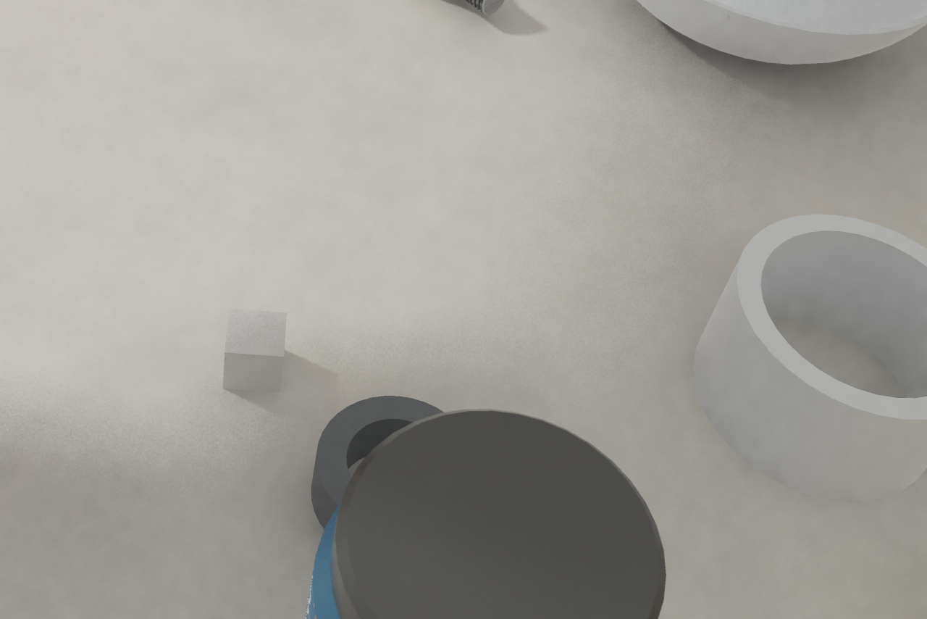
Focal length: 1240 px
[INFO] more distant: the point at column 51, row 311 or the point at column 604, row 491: the point at column 51, row 311
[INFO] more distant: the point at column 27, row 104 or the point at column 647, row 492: the point at column 27, row 104
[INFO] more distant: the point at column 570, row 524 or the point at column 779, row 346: the point at column 779, row 346
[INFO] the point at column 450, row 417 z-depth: 0.266 meters
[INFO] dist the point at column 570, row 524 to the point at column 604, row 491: 0.012 meters
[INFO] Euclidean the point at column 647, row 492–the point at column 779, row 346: 0.066 meters
